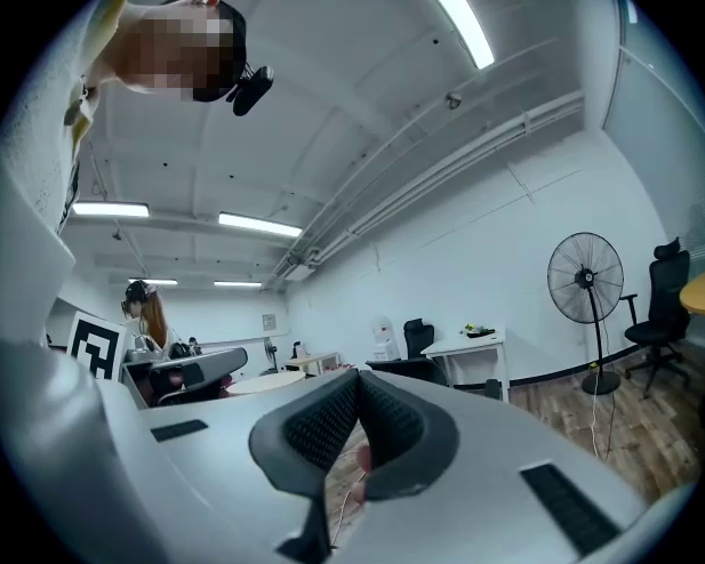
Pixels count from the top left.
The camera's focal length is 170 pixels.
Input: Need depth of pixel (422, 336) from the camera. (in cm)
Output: About 243.5 centimetres.
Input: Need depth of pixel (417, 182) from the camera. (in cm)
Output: About 208.3 centimetres.
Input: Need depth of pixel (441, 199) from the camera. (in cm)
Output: About 242.8 centimetres.
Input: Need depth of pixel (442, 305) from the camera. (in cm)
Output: About 234.9 centimetres.
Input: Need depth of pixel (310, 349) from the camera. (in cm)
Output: About 501.6 centimetres.
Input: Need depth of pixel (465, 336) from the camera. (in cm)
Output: About 200.8 centimetres.
